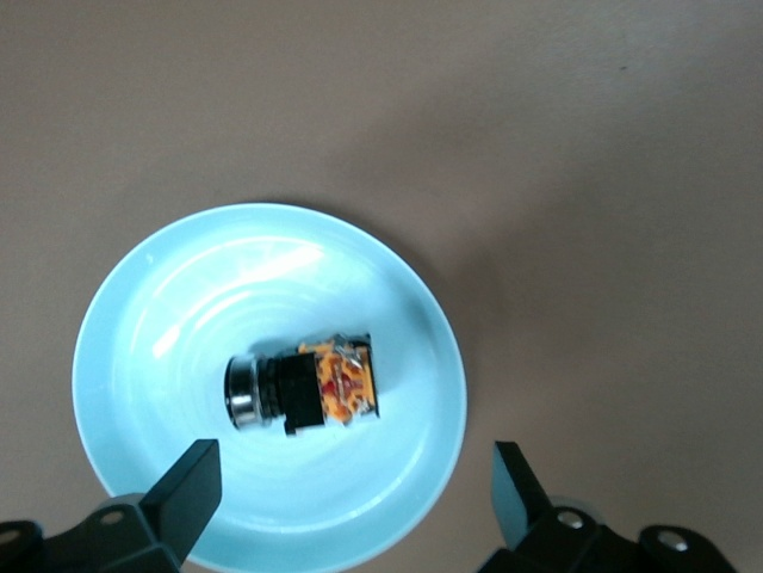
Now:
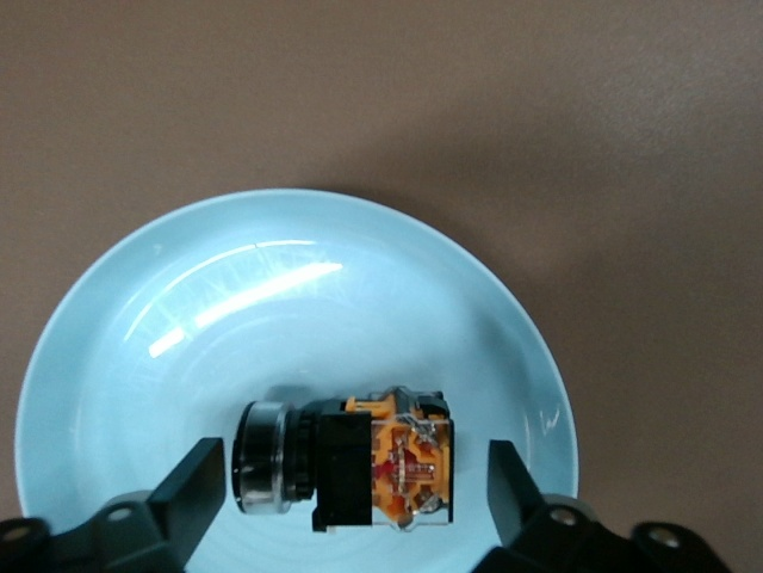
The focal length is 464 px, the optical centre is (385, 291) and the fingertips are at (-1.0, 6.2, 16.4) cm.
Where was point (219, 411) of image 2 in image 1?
[214, 368]
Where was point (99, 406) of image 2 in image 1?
[127, 376]
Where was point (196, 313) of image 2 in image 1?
[186, 300]
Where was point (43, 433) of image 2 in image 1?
[92, 401]
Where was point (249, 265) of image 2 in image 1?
[220, 261]
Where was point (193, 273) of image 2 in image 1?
[180, 272]
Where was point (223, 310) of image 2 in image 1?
[206, 295]
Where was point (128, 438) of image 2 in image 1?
[151, 397]
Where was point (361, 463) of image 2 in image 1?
[311, 385]
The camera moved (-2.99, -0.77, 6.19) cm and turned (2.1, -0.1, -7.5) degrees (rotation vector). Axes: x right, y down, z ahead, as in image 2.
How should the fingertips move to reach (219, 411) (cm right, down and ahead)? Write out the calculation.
In image 1: (214, 368)
Lens distortion: small
Without the rotation = (214, 368) rotated by (-2.1, 0.1, 7.5) degrees = (204, 362)
Shift in y = 362 - 411 = -49 px
Pixels from centre = 362 - 291 = 71 px
Depth = (focal length * move down - pixels from centre * move ahead) / shift = (464 * (-0.77) - 71 * 6.19) / (-49) = (-357.28 - 439.49) / (-49) = -796.77 / (-49) = 16.3 cm
Right of the camera = (x - centre x) * depth / focal length = (219 - 385) * 16.3 / 464 = -5.8 cm
Down from the camera = (y - centre y) * depth / focal length = (411 - 291) * 16.3 / 464 = 4.2 cm
From the fingertips = (right, down, depth) - fingertips = (-5.8, 4.2, 16.3) - (-1.0, 6.2, 16.4) = (-4.8, -2.0, -0.1) cm
If I closed now, would that point be between the fingertips? no
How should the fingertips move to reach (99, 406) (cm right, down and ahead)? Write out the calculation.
In image 1: (127, 376)
Lens distortion: small
Without the rotation = (127, 376) rotated by (-2.1, 0.1, 7.5) degrees = (116, 359)
Shift in y = 359 - 406 = -47 px
Pixels from centre = 359 - 291 = 68 px
Depth = (focal length * move down - pixels from centre * move ahead) / shift = (464 * (-0.77) - 68 * 6.19) / (-47) = (-357.28 - 420.92) / (-47) = -778.2 / (-47) = 16.6 cm
Right of the camera: about -10.4 cm
Down from the camera: about 4.2 cm
From the fingertips = (right, down, depth) - fingertips = (-10.4, 4.2, 16.6) - (-1.0, 6.2, 16.4) = (-9.4, -2.0, 0.2) cm
If I closed now, would that point be between the fingertips? no
